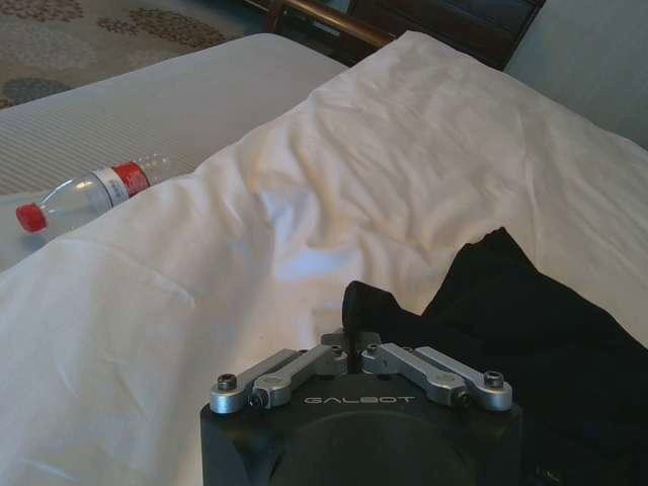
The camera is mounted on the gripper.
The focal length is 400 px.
Tell me the distance from the camera to the T-shirt near (547, 324).
(A) 115.5 cm
(B) 49.2 cm
(C) 32.1 cm
(D) 75.4 cm

(C) 32.1 cm

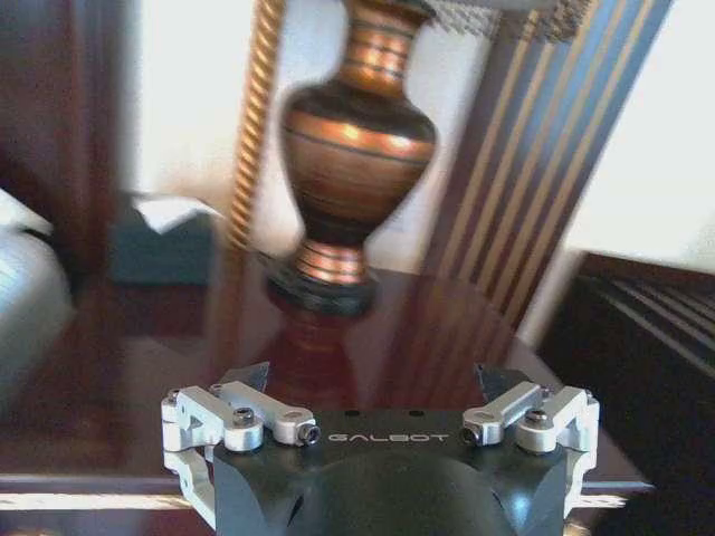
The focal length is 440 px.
Tell me the distance from the camera to the spot at pixel (356, 120).
(A) 46.8 cm
(B) 23.7 cm

(A) 46.8 cm

